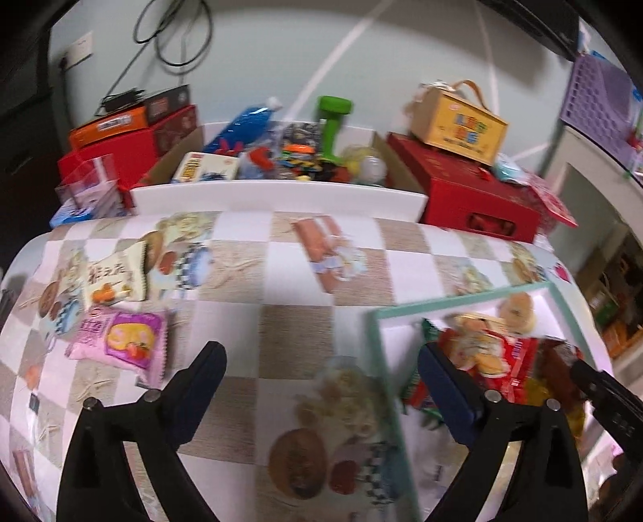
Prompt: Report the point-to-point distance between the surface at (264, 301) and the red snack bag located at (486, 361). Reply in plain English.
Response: Just about 7.0 inches.

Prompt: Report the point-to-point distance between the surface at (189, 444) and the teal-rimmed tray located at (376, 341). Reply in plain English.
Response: Just about 6.4 inches.

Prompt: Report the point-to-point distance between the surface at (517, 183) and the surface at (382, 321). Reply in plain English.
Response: Just about 21.4 inches.

